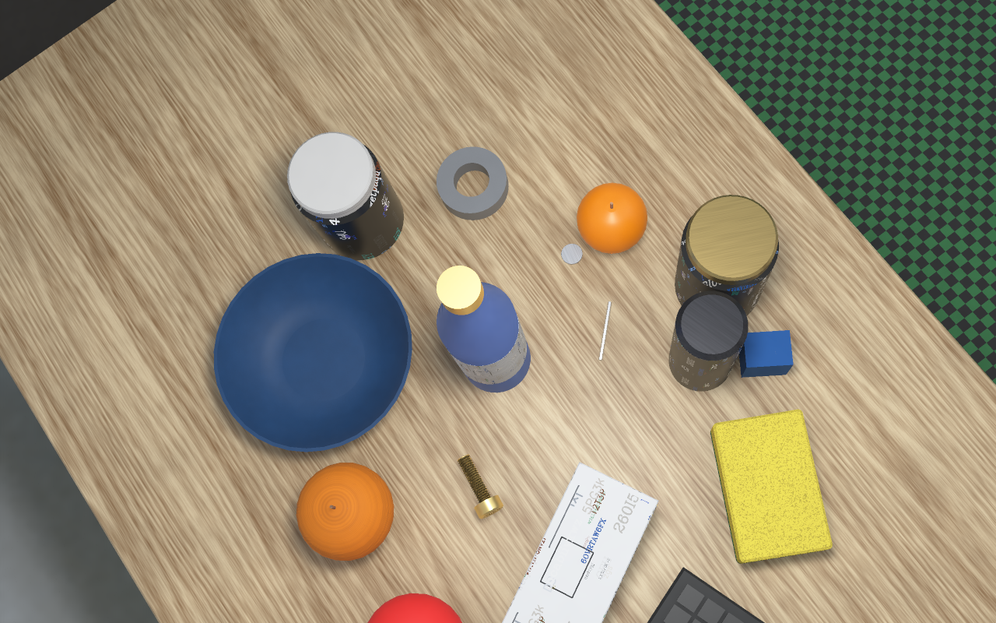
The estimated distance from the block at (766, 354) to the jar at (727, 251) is 11.7 centimetres.
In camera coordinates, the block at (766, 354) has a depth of 90.8 centimetres.
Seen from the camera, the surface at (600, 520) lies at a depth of 86.4 centimetres.
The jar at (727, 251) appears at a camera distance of 83.6 centimetres.
